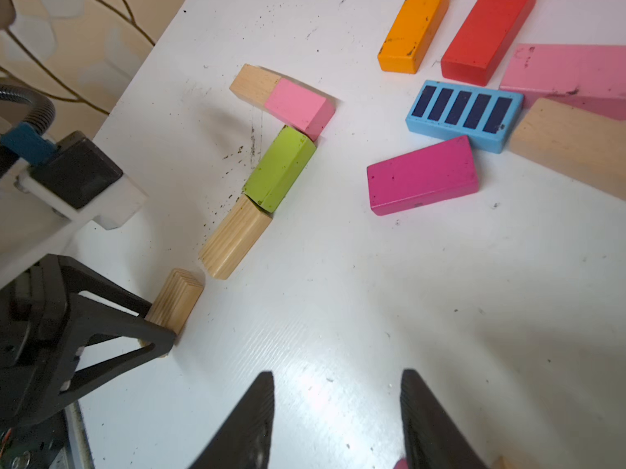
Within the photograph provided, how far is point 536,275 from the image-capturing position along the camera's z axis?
127 mm

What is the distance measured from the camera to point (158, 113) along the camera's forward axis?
1.172ft

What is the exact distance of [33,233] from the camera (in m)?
0.161

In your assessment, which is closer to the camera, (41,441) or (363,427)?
(363,427)

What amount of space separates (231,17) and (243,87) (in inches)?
5.61

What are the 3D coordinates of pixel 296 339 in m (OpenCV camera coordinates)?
(-0.010, 0.063, 0.179)

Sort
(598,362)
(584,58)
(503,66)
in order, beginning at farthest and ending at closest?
(503,66)
(584,58)
(598,362)

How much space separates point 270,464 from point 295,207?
5.98 inches

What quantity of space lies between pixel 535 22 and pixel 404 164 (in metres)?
0.117

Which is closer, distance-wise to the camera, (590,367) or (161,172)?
(590,367)

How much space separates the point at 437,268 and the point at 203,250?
176mm

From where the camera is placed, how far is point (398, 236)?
0.165 metres

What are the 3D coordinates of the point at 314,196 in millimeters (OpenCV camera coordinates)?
(2, -26, 205)

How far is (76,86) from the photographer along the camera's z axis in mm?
484

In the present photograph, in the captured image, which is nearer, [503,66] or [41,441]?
[503,66]

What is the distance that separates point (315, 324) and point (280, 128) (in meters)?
0.157

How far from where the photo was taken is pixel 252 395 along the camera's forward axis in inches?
3.27

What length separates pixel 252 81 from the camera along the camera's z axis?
0.261 meters

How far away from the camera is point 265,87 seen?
0.249 meters

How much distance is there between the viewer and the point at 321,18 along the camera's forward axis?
26.0cm

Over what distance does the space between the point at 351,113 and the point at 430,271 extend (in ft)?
0.414

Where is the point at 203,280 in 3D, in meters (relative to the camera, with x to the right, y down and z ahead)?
(-0.090, 0.035, 0.237)

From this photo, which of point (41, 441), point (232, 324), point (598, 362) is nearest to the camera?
point (598, 362)
